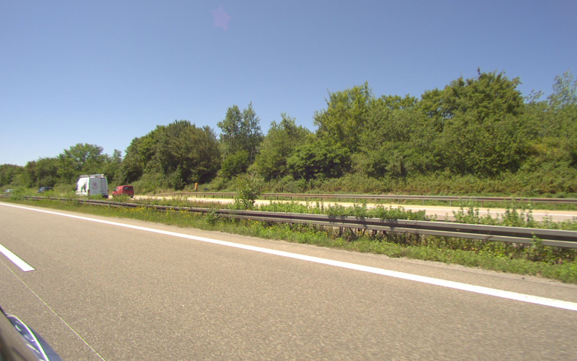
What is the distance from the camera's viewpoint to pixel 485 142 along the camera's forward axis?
26.6 m

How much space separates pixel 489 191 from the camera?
25.7 metres

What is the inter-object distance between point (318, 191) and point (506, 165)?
18.0 m

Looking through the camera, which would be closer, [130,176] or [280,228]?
[280,228]

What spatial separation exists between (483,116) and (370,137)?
38.1ft

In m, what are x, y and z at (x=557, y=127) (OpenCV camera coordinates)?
(23.82, -4.56, 28.25)

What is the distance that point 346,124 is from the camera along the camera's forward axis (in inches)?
1571

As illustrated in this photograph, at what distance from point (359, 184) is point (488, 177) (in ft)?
38.2

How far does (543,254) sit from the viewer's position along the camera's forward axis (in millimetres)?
6120

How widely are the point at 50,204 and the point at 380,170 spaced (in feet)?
98.0

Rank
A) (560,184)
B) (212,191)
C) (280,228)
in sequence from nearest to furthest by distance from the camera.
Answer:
(280,228) < (560,184) < (212,191)

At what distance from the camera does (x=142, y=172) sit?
6900 cm

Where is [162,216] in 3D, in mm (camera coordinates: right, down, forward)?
(-5621, 1570, 14115)

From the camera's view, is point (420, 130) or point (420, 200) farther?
point (420, 130)

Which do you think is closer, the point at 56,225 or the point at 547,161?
the point at 56,225

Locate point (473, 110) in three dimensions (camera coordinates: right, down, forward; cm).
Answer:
(1763, -644, 3040)

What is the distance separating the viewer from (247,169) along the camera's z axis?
48085mm

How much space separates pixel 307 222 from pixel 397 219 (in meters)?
2.71

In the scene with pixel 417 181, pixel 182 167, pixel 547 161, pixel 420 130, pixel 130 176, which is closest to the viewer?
pixel 547 161

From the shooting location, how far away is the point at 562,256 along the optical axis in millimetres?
5781

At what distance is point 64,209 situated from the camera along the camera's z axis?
21560mm

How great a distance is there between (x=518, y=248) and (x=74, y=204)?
26494 millimetres

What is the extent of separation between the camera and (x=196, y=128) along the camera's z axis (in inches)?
2272
